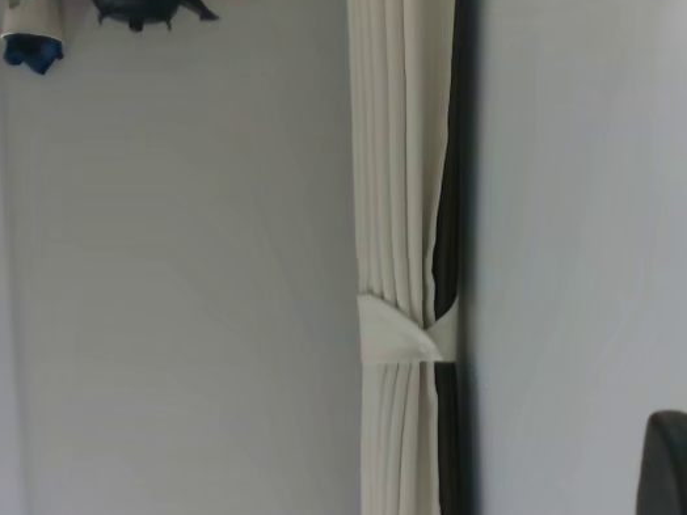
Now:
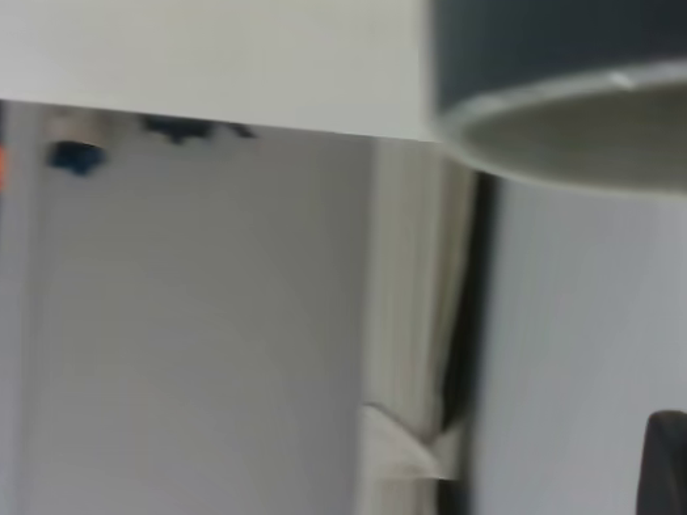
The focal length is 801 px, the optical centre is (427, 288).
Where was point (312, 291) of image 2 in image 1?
[294, 183]
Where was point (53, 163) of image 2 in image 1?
[9, 62]
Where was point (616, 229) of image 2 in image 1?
[610, 67]
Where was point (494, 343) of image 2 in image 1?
[486, 217]
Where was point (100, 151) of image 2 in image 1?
[57, 46]
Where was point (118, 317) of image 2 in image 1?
[96, 221]
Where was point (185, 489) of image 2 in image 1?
[183, 390]
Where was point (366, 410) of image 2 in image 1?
[360, 301]
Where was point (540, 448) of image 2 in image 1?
[539, 312]
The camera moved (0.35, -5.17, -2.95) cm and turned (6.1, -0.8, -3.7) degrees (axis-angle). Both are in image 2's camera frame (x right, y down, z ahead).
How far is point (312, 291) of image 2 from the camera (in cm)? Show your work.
In image 1: (294, 183)
Lens distortion: small
Corrected for the turn = (294, 183) rotated by (-6.1, 0.8, 3.7) degrees = (311, 261)
Shift in y = 261 - 291 = -30 px
Pixels from centre = 261 - 288 = -27 px
Depth = (focal length * move down - pixels from centre * move ahead) / shift = (801 * (-5.17) - (-27) * (-2.95)) / (-30) = (-4141.17 - 79.65) / (-30) = -4220.82 / (-30) = 140.7 cm
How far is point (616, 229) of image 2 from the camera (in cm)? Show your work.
In image 1: (610, 67)
Lens distortion: small
Corrected for the turn = (610, 67) rotated by (-6.1, 0.8, 3.7) degrees = (628, 168)
Shift in y = 168 - 229 = -61 px
Pixels from centre = 168 - 288 = -120 px
Depth = (focal length * move down - pixels from centre * move ahead) / shift = (801 * (-5.17) - (-120) * (-2.95)) / (-61) = (-4141.17 - 354) / (-61) = -4495.17 / (-61) = 73.7 cm
